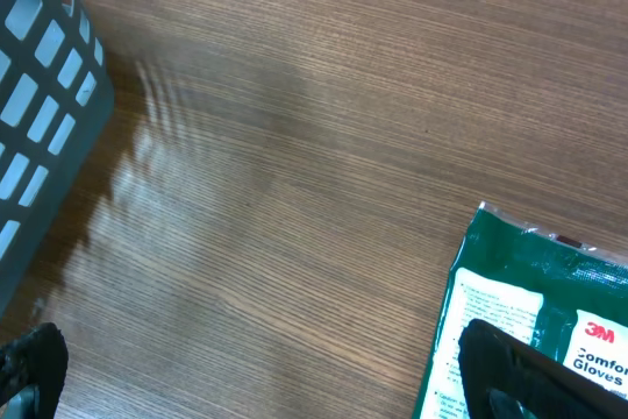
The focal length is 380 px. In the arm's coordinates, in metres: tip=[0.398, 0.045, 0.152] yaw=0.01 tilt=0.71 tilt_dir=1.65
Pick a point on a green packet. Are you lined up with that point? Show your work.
Green packet: pixel (535, 283)
Going straight down, the gripper lands at: (278, 322)
Error right in the picture ≈ 0.161 m
Error up in the picture ≈ 0.023 m
Picture right, in the arm's axes = (cos(yaw), sin(yaw)) = (cos(0.01), sin(0.01)) = (1.000, 0.010)
Picture up, in the arm's axes = (-sin(yaw), cos(yaw)) = (-0.010, 1.000)
Move = error right × picture right + error up × picture up = 0.161 × (1.000, 0.010) + 0.023 × (-0.010, 1.000) = (0.161, 0.025) m
New position = tip + move = (0.398, 0.045) + (0.161, 0.025) = (0.559, 0.070) m
Length of the move = √(0.161² + 0.025²) = 0.163 m
Lined up (within 0.02 m)? 0.163 ≥ 0.02, so no
